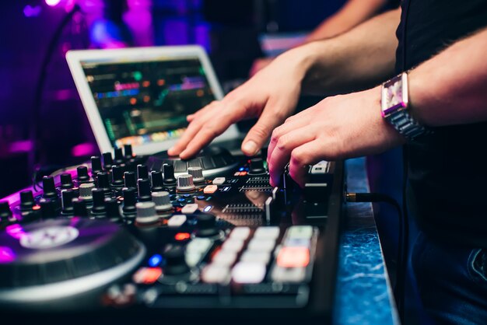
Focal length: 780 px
Comparing how far the wristwatch and the laptop are from the camera, the nearer is the wristwatch.
Going straight from the wristwatch near <400, 108> to the laptop near <144, 93> covers 55.3 centimetres.
The wristwatch measures 3.2 centimetres across.
